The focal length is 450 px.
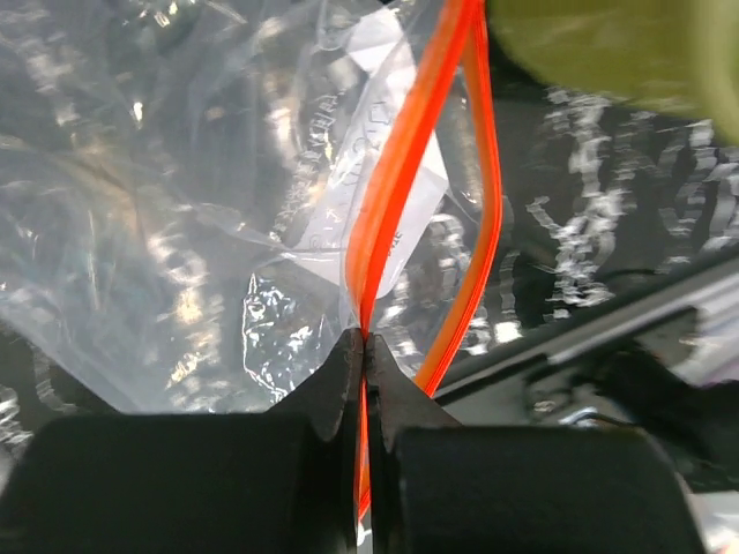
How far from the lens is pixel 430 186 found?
0.318m

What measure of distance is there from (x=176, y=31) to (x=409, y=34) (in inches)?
5.20

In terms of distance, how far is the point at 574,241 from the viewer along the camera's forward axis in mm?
377

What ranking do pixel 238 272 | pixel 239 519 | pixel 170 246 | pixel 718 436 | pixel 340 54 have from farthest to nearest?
pixel 718 436 → pixel 238 272 → pixel 170 246 → pixel 340 54 → pixel 239 519

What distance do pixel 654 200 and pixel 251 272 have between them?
0.338m

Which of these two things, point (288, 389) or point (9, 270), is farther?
point (288, 389)

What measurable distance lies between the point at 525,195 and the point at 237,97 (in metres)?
0.217

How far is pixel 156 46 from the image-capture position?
0.238 meters

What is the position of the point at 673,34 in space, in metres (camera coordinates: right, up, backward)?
(0.103, 0.084, -0.152)

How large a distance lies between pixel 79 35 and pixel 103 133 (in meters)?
0.048

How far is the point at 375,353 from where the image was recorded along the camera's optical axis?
11.6cm

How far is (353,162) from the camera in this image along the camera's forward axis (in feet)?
0.965

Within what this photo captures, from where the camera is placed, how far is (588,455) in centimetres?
3.3

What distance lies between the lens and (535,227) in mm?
360

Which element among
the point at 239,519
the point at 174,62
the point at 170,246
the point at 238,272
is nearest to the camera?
the point at 239,519

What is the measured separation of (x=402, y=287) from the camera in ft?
1.148

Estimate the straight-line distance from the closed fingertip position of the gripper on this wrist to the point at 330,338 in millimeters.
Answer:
203

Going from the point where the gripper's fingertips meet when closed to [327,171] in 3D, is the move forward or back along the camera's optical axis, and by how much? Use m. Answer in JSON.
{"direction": "forward", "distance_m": 0.144}

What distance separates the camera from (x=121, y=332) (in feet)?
0.994

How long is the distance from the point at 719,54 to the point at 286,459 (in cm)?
18.8

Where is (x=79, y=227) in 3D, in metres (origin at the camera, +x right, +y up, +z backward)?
(-0.175, 0.032, -0.267)

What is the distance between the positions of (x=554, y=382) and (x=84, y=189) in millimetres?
418

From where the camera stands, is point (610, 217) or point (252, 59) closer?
point (252, 59)

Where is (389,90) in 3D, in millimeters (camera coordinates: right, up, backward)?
(12, 120, -282)

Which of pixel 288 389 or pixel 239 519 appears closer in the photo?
pixel 239 519

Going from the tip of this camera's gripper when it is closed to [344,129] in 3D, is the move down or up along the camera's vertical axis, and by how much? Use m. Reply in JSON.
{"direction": "up", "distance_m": 0.115}

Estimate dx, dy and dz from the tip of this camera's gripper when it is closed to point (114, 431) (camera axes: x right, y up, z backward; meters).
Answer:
(-0.018, 0.008, 0.115)
